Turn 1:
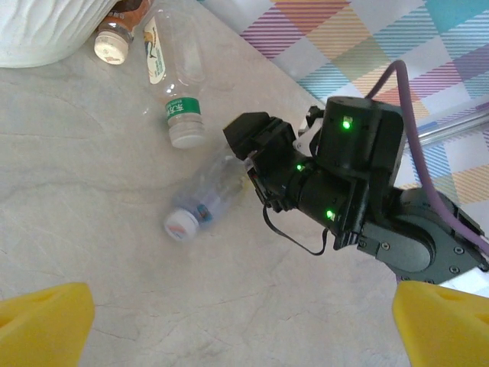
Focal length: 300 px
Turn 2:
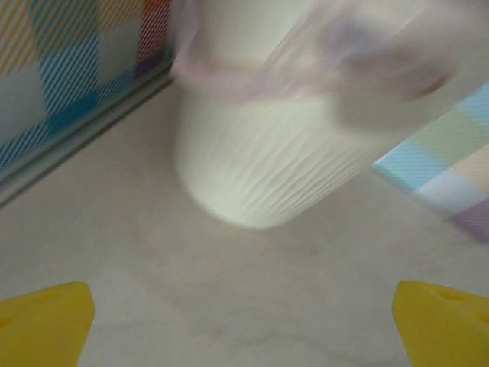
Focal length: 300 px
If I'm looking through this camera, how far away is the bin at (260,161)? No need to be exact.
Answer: 28 cm
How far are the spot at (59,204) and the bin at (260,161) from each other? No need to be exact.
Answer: 22 cm
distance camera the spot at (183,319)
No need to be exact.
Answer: 30 cm
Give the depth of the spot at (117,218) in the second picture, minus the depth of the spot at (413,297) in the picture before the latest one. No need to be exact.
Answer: 25 cm
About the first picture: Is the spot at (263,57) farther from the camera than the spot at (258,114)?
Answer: Yes
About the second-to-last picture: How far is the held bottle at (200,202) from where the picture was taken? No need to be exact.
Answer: 33 cm
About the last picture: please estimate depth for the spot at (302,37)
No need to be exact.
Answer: 17 cm
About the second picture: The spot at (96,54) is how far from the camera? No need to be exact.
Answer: 39 cm
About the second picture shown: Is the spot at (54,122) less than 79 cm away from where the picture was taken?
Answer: Yes
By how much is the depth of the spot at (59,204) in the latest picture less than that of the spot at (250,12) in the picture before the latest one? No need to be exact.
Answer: 19 cm
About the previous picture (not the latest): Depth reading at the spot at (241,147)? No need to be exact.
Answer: 33 cm
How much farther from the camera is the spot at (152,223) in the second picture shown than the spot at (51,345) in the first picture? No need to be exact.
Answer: 27 cm
